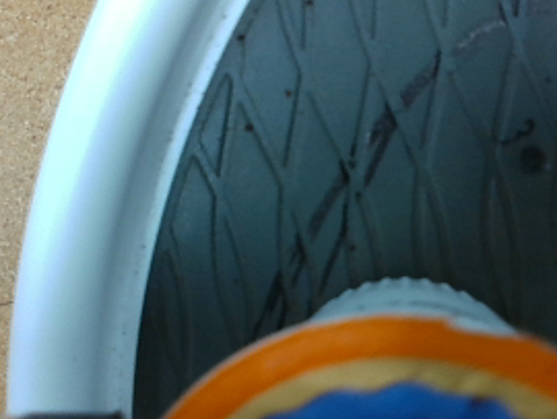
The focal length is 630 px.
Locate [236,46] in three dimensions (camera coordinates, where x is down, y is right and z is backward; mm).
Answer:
(-23, -6, -89)

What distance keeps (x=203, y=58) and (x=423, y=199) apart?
0.037 m

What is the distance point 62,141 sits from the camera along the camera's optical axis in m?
0.084

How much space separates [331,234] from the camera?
0.092m

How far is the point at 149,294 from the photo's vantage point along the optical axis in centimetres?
9.6

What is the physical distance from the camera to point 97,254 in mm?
89

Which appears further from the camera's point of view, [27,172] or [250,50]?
[27,172]

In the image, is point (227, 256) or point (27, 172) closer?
point (227, 256)

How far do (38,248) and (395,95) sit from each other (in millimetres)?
53

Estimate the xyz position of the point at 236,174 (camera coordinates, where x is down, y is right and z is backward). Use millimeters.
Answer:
(-5, -6, -92)

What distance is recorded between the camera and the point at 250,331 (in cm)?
9.6

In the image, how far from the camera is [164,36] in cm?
8.4

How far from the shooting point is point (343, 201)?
92mm

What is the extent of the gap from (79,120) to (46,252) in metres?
0.018

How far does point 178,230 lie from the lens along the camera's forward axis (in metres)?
0.094

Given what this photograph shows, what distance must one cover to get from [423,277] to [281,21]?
4.2cm

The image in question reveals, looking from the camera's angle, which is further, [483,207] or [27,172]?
[27,172]

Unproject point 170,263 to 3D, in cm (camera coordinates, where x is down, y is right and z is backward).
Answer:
(0.8, -1.6, -9.5)

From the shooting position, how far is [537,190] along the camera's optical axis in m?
0.089

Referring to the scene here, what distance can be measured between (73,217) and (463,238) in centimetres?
5.4
